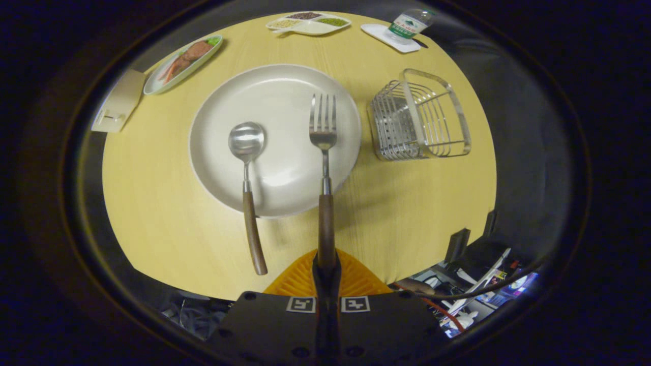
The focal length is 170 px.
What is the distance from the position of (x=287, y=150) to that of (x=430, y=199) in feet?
0.75

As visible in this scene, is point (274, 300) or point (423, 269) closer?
point (274, 300)

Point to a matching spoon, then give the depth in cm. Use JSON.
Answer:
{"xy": [246, 152], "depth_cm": 17.8}

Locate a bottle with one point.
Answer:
[407, 24]

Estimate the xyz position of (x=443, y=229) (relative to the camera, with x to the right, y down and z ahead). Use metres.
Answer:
(0.209, 0.083, 0.244)

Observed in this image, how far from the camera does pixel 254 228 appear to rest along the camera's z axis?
152 millimetres

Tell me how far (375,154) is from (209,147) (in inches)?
8.73

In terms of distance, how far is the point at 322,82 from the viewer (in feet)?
0.57

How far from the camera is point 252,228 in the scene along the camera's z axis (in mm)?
151

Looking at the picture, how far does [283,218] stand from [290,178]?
59mm

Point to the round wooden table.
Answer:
(152, 193)

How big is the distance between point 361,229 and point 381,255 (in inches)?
2.46

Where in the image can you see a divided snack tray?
(307, 23)

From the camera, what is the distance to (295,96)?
0.605ft

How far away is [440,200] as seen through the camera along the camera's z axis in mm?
237

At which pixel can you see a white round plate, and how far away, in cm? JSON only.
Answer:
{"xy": [285, 86], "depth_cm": 17.9}

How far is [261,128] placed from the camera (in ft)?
0.59

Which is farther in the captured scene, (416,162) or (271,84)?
(416,162)

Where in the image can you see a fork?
(323, 133)

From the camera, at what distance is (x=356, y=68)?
0.662 feet

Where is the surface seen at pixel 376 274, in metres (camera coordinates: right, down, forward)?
(0.077, 0.157, 0.228)

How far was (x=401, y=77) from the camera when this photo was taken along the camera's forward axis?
0.349 ft

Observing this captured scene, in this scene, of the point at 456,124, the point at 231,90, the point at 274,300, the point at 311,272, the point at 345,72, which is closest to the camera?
the point at 274,300
